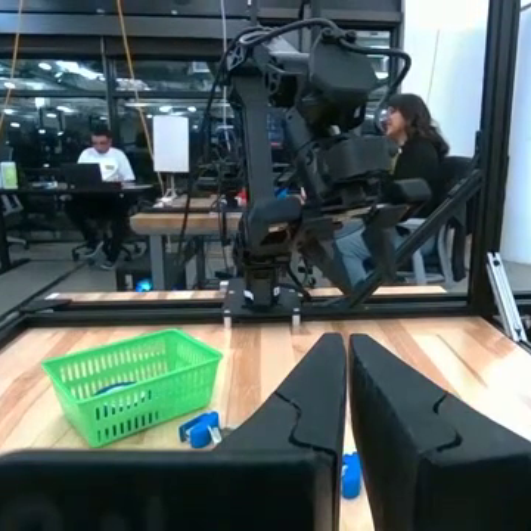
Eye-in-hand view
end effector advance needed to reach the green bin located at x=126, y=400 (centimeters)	27.7
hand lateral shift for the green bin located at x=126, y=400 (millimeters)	left: 176
